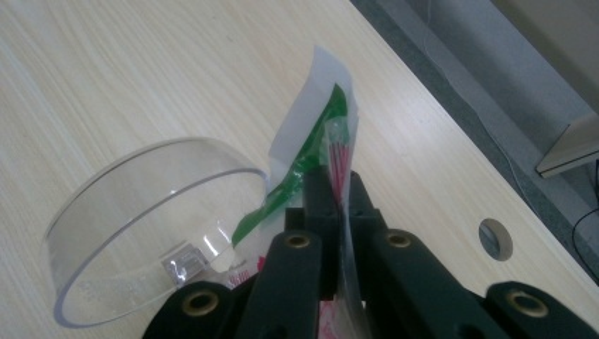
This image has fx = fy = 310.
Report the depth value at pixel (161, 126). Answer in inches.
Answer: ~10.7 inches.
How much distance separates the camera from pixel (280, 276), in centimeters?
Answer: ~6.0 centimeters.
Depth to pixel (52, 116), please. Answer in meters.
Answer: ~0.246 meters.
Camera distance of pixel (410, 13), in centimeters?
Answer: ~154.6 centimeters.
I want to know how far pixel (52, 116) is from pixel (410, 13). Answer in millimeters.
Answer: ~1689 millimeters.
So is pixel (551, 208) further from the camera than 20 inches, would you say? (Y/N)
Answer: Y.
